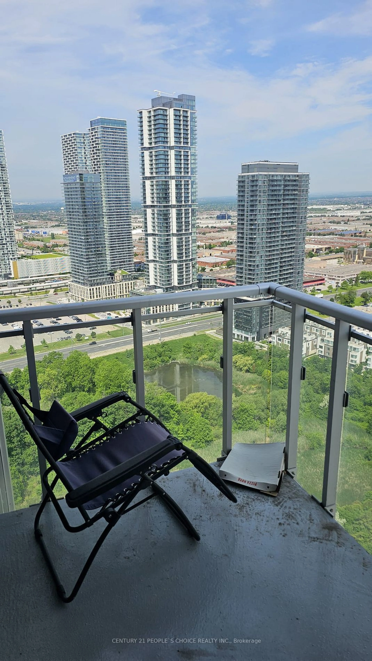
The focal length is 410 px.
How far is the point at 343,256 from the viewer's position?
524 centimetres

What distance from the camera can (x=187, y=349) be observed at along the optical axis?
2.63 meters

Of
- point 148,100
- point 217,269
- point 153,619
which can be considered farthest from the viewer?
point 148,100

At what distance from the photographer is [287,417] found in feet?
8.21

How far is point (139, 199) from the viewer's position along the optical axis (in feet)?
28.9

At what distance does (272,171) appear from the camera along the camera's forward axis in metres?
6.29

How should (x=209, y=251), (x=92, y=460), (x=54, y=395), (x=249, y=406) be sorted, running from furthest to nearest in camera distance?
(x=209, y=251) > (x=249, y=406) > (x=54, y=395) > (x=92, y=460)

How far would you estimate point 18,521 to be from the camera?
6.94 feet

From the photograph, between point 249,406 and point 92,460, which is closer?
point 92,460

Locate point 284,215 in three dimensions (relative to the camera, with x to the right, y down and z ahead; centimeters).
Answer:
(139, -163, 576)

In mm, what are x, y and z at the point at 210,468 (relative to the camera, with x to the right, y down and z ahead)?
(115, 641, 1896)

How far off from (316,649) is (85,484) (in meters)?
0.99

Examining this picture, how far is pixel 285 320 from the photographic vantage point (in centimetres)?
251

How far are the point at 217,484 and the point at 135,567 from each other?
1.66ft

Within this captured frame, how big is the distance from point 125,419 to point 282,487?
98 centimetres

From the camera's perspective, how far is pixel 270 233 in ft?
19.7

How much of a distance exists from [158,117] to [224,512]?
26.4ft

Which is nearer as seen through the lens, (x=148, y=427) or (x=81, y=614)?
(x=81, y=614)

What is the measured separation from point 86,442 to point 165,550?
64 centimetres

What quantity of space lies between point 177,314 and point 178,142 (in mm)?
6245

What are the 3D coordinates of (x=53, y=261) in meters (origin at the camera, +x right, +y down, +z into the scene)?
(-3.28, -1.71, 10.06)

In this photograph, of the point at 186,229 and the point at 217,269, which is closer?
the point at 217,269

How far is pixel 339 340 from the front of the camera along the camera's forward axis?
2.00 m
